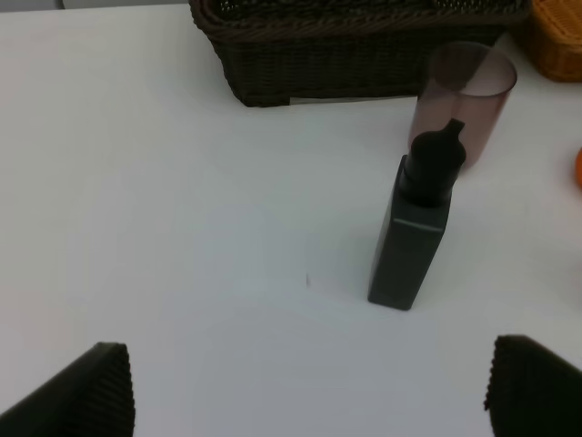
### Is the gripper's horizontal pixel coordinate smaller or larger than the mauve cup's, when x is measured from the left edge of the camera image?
smaller

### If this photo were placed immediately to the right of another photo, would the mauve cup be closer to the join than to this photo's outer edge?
no

